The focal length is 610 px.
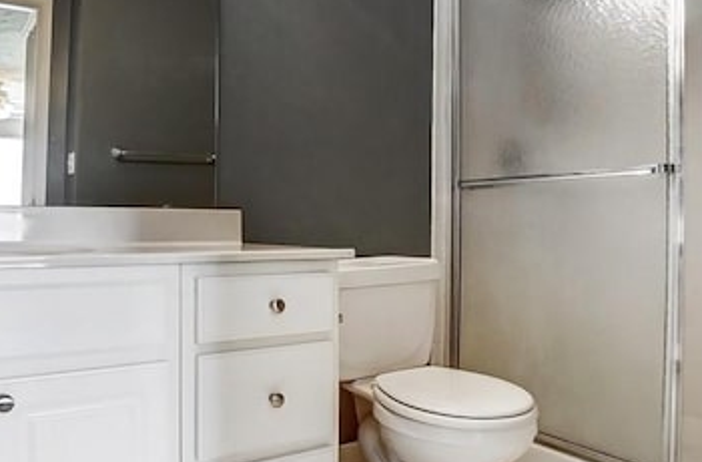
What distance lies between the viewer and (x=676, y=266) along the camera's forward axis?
74.5 inches

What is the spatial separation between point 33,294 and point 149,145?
0.74 m

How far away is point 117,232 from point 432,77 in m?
1.31

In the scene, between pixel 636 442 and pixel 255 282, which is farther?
pixel 636 442

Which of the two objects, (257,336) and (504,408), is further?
(504,408)

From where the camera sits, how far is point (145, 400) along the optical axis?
112 cm

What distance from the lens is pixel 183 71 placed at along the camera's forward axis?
1.71 meters

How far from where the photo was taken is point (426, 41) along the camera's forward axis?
7.62 feet

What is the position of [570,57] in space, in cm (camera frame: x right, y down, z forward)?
(69, -56, 214)

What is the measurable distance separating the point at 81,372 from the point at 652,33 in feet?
5.96

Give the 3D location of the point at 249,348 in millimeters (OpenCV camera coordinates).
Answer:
(-215, 246, 1260)

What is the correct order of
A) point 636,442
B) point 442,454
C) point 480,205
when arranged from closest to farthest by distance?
point 442,454
point 636,442
point 480,205

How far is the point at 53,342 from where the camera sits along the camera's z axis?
1.01 meters

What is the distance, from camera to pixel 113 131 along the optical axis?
5.16ft

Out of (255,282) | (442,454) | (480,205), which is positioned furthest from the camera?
(480,205)

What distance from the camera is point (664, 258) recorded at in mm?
1912

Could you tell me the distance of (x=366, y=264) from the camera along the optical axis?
1.85m

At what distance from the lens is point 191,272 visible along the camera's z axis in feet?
3.87

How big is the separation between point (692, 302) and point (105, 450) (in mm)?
2074

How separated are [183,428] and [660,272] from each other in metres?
1.44

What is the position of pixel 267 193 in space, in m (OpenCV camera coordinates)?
(-0.26, -0.11, 1.88)

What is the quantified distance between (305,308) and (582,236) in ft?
3.69

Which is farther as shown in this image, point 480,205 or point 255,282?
point 480,205
